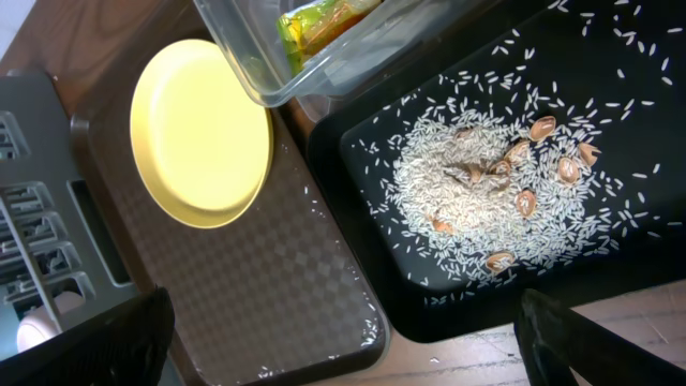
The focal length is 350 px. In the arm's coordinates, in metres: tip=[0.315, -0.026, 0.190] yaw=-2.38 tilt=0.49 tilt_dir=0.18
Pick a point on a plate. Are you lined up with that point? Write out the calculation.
Plate: pixel (200, 128)
Spot straight below the gripper: (443, 199)
Gap right in the image: about -0.248 m
Gap up in the image: about 0.054 m
Image right, in the arm's axes = (cos(yaw), sin(yaw)) = (cos(-2.38), sin(-2.38)) = (-0.724, -0.690)
Image up, in the arm's axes = (-sin(yaw), cos(yaw)) = (0.690, -0.724)
Move = gap right * image right + gap up * image up = -0.248 * (-0.724, -0.690) + 0.054 * (0.690, -0.724) = (0.217, 0.132) m
New position = tip + move = (0.315, -0.026) + (0.217, 0.132) = (0.532, 0.106) m
Length of the move = sqrt(0.217^2 + 0.132^2) = 0.254 m
Lined up (within 0.02 m)? 0.254 >= 0.02, so no
